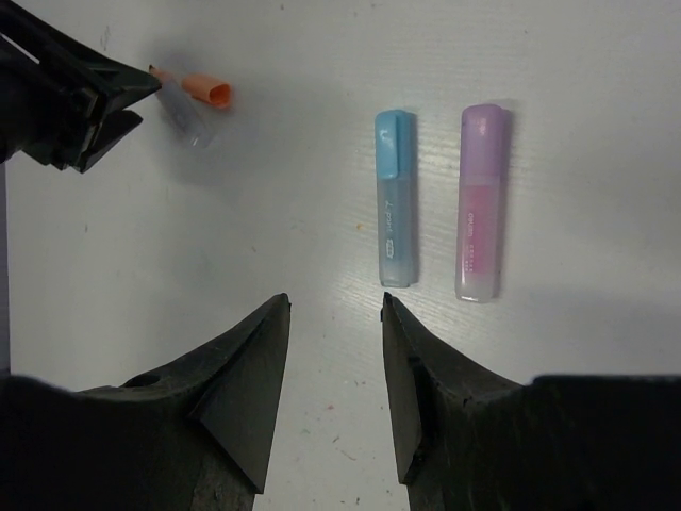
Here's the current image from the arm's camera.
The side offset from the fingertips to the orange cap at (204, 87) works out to 12 centimeters left.
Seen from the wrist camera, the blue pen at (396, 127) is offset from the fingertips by 3 centimeters right.
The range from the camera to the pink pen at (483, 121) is 24 centimeters.
